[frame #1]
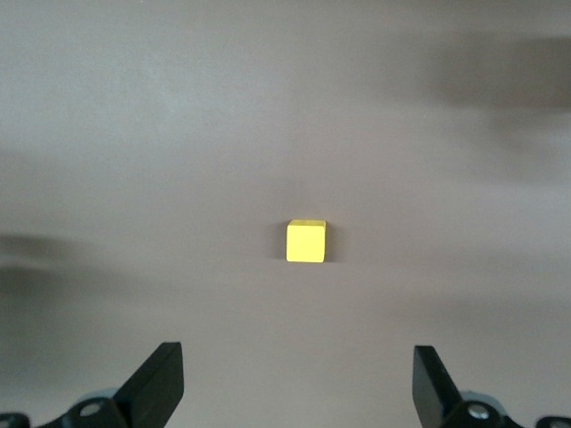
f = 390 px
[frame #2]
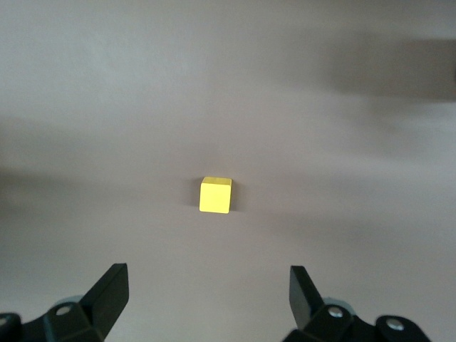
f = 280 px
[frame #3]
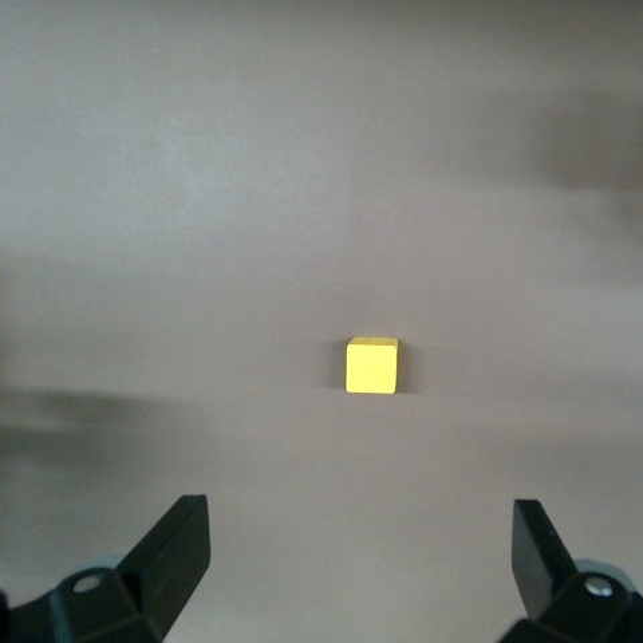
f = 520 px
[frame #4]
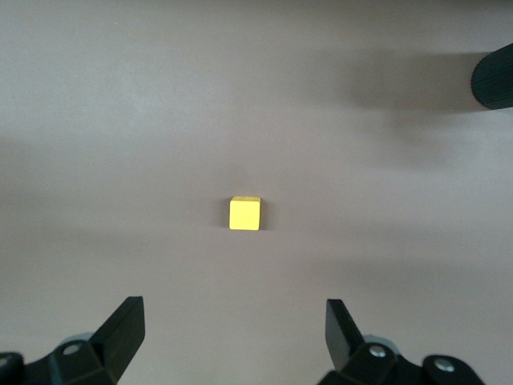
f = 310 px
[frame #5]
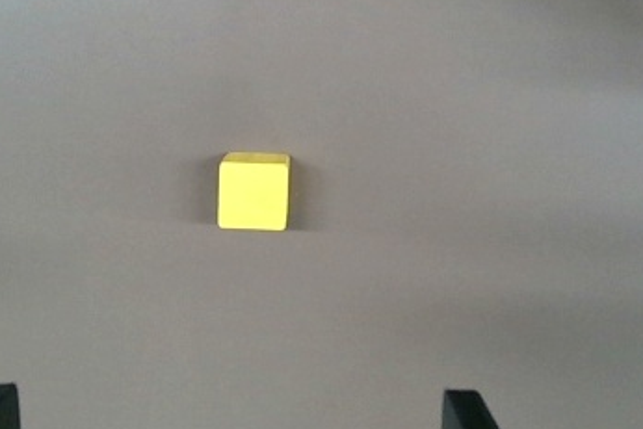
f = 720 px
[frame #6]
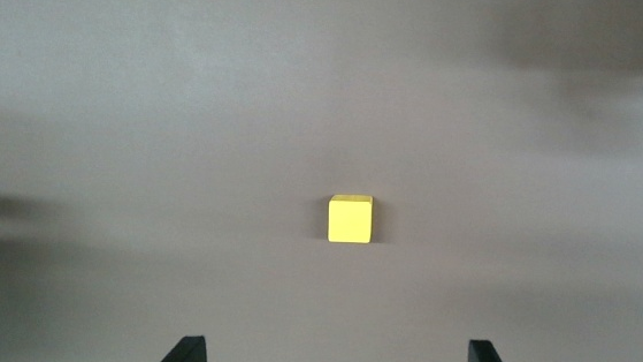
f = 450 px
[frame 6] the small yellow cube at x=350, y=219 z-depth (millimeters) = 519
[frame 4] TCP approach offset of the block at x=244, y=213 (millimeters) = 354
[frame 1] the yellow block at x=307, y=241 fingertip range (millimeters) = 354
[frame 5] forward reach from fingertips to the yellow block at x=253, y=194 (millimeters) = 354
